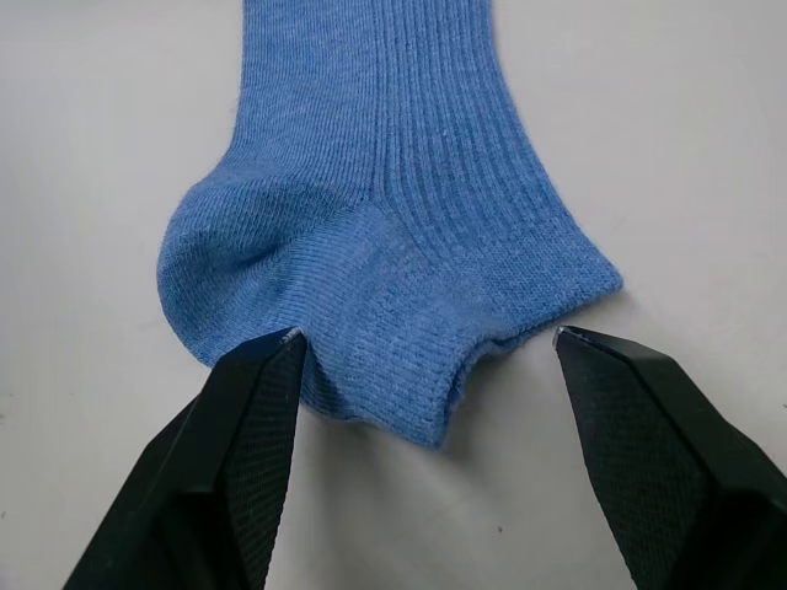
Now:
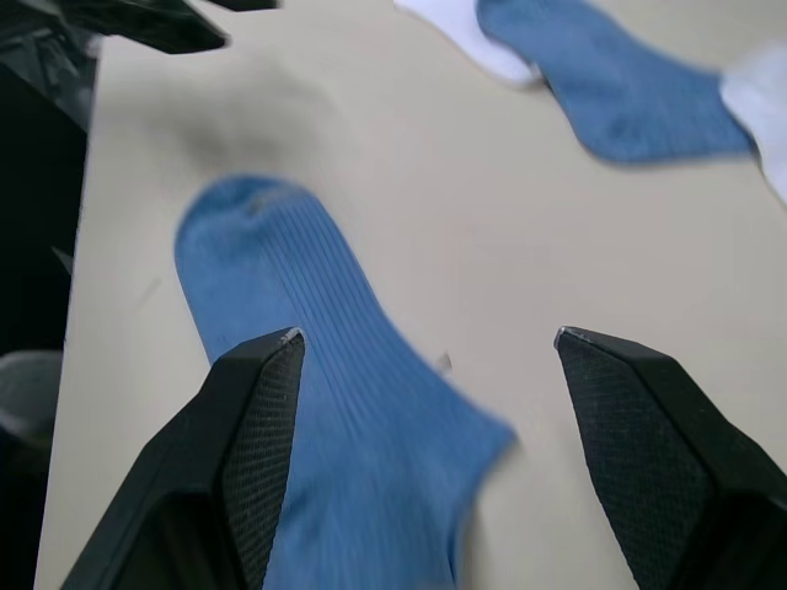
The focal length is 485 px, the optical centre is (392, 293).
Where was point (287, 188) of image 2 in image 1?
out of view
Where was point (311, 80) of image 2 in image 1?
out of view
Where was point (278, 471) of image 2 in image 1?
on the gripper
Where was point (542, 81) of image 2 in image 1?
out of view
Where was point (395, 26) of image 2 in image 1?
out of view
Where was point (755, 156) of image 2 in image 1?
out of view
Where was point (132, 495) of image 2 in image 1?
on the gripper
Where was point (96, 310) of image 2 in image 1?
out of view
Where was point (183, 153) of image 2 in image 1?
out of view
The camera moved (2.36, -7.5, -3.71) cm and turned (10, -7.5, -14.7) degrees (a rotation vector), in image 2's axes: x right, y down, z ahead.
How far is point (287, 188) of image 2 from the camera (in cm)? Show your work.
Same point in image 1: out of view, so can't triangulate
Depth: about 25.2 cm
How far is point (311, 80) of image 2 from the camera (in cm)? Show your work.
Same point in image 1: out of view, so can't triangulate
Depth: about 32.0 cm
